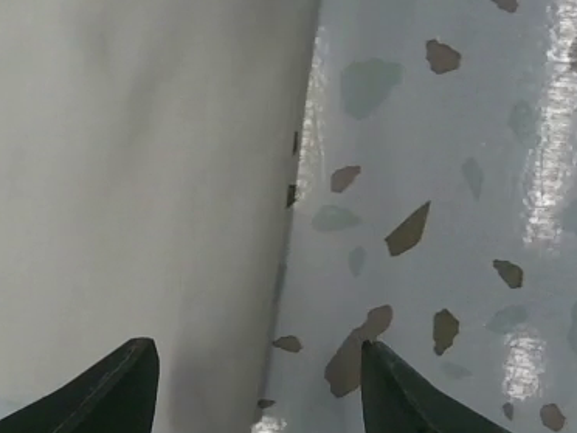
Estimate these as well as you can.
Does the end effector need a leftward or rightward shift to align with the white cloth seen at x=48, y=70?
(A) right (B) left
B
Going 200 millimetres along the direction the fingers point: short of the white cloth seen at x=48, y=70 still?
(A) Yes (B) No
B
